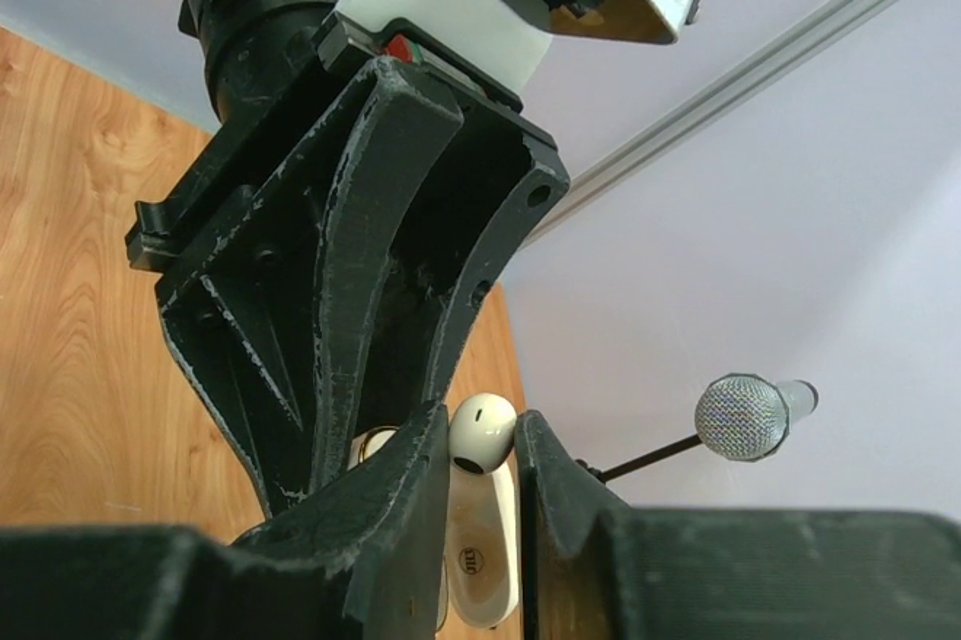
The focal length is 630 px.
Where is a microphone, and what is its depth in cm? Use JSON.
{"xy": [746, 413], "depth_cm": 32.2}
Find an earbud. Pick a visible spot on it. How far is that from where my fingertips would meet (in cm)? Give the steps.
Where the fingertips would meet: at (481, 421), depth ≈ 14.9 cm
Earbud: at (484, 418), depth ≈ 13.7 cm
Forward = object depth - fingertip depth = 13.7 - 14.9 = -1.2 cm
Right of the fingertips ≈ 0.1 cm
Down from the fingertips ≈ -0.2 cm
Straight-line distance = √(forward² + right² + down²) = √((-1.2)² + 0.1² + (-0.2)²) = 1.2 cm
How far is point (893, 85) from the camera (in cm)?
66.0
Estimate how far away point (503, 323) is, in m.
0.91
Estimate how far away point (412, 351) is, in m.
0.18
